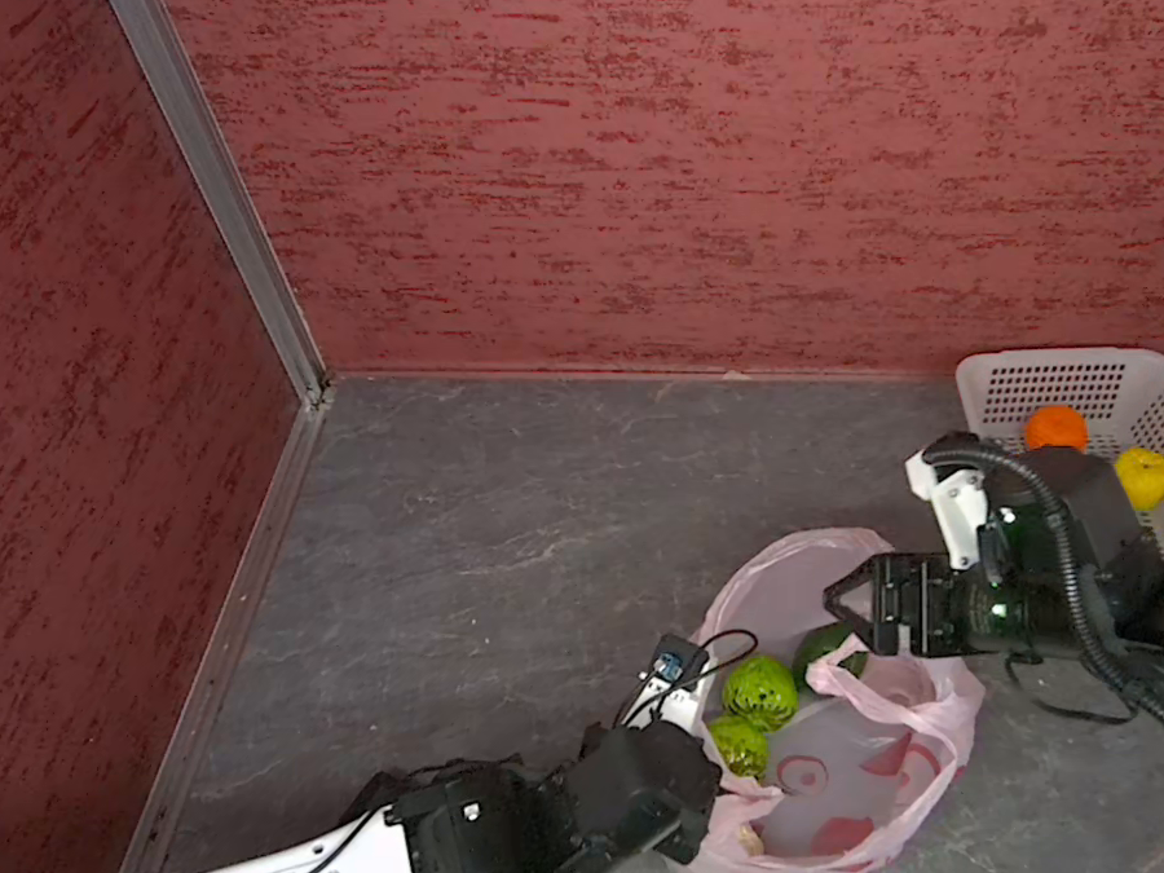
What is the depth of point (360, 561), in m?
1.055
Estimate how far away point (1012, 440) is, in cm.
117.3
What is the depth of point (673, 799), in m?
0.520
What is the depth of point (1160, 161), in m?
1.028
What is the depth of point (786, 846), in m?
0.838
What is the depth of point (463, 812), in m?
0.512
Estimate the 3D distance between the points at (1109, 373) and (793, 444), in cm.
39.2
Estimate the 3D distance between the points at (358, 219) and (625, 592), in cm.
53.3
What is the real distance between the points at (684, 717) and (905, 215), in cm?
68.1
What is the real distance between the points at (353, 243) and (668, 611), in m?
0.576
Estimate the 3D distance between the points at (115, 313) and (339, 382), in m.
0.372
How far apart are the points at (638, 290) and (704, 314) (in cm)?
9.1
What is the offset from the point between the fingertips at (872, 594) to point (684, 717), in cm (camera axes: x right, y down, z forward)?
-13.8, 7.7, -5.5
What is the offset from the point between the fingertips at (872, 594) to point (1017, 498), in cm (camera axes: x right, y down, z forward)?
4.8, -7.7, -18.9
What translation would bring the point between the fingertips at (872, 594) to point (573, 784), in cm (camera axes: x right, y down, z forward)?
-19.7, 8.7, -16.1
